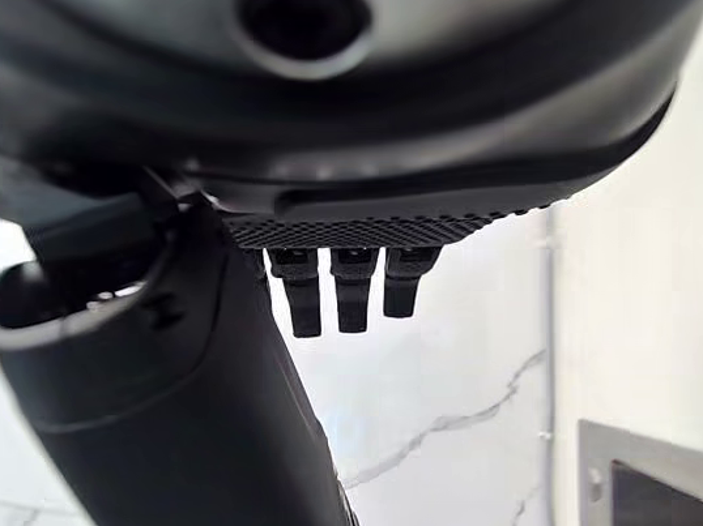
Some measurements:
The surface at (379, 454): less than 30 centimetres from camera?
No.
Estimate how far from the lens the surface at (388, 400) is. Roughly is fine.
48 centimetres.
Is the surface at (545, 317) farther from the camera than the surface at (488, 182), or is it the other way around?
The surface at (545, 317).
